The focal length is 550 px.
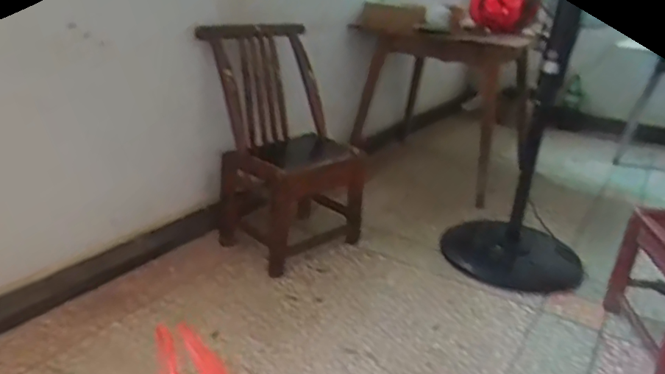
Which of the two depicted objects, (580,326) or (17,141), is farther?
(580,326)

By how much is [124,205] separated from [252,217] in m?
0.337

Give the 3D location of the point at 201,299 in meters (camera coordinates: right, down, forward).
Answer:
(-0.332, 0.285, 1.394)

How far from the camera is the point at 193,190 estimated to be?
156.6 cm

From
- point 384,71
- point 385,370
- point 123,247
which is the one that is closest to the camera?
point 385,370

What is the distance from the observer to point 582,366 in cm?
123.2

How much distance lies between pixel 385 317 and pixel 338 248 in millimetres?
349

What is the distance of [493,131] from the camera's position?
193.1 cm

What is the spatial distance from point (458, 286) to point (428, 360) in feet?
0.945

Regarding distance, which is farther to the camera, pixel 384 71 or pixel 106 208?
pixel 384 71

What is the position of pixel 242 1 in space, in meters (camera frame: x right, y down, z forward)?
(-0.271, -0.559, 1.649)

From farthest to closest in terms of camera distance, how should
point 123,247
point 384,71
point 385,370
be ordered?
point 384,71
point 123,247
point 385,370

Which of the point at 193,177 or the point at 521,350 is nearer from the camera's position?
the point at 521,350

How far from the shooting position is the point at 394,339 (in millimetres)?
1272

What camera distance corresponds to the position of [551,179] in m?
2.257

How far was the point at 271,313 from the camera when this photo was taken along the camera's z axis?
1.361 metres

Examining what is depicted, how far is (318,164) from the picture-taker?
5.326 feet

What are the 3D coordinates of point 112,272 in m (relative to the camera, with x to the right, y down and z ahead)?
(-0.590, 0.229, 1.466)

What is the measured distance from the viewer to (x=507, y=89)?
179.0 centimetres

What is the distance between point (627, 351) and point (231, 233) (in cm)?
105.4

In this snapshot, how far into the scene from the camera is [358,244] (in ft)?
5.444

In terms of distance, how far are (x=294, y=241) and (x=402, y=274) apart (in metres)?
0.328

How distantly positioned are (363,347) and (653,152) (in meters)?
1.284
